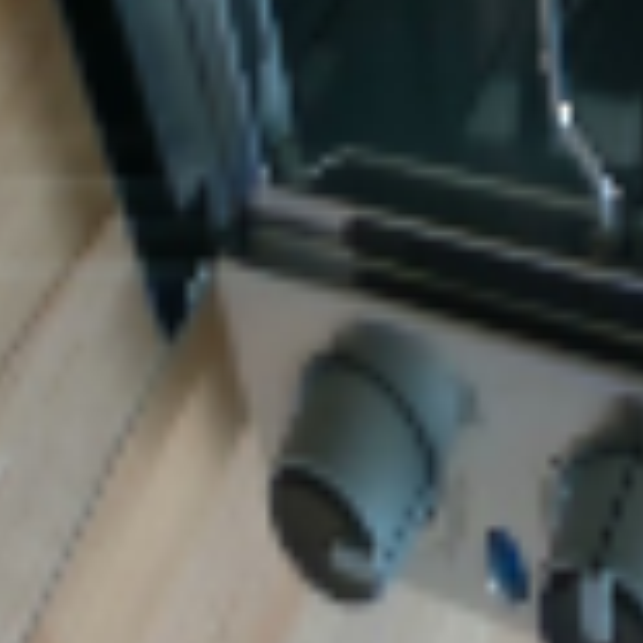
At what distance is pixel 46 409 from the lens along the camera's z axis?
0.29m

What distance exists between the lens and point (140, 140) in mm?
291

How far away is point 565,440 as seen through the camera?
0.878ft

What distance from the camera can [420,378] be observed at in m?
0.28

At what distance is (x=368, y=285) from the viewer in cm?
28.4

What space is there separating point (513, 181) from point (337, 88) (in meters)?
0.05

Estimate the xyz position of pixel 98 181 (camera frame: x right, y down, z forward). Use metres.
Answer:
(-0.050, -0.023, 0.295)

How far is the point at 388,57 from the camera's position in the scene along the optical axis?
30.4 centimetres

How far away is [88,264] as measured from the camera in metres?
0.29

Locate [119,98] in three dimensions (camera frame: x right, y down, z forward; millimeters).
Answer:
(-44, -36, 286)

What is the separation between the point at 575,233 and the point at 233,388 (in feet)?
0.38

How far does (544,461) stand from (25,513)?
0.12m

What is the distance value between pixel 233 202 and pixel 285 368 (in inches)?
1.26

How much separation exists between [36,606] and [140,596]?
37mm

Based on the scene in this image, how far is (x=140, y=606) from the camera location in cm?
32.6

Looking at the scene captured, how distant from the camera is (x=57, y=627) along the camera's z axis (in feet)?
0.99

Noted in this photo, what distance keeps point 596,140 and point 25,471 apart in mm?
135

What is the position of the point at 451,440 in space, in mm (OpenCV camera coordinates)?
(29, 20, 285)
